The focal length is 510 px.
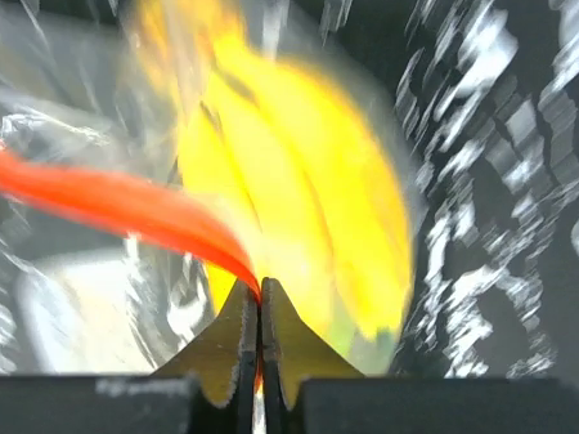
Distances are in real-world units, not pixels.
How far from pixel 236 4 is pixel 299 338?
25.0 cm

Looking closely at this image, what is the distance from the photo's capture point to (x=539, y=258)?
1.051 feet

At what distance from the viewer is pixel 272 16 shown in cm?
29.9

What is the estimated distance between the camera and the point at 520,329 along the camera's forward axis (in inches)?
12.81

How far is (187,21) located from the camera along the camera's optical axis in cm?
29.5

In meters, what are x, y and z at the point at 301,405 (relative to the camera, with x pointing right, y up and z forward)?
(0.001, -0.014, 0.036)

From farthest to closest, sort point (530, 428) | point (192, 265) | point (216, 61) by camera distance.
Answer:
point (192, 265), point (216, 61), point (530, 428)

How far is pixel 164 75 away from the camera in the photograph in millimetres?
296

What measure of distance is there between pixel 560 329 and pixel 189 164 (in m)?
0.255

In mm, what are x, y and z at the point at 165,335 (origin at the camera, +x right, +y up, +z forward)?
(-80, -76, 320)

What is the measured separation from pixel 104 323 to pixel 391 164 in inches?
8.18

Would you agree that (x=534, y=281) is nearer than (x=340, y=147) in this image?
No

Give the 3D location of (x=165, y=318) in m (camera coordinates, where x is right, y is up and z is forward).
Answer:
(-0.080, -0.065, 0.319)

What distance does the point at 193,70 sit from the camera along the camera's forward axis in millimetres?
295

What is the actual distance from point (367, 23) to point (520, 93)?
10.1cm

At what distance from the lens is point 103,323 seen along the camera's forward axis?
319mm

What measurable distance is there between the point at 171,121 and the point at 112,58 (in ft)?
0.174

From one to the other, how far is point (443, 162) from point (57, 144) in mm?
237

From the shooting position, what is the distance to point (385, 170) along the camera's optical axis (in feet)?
1.008

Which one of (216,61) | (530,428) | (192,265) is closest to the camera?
(530,428)

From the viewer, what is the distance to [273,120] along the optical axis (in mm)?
294

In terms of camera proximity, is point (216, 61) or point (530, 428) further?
point (216, 61)

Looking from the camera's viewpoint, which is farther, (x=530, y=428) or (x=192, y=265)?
(x=192, y=265)
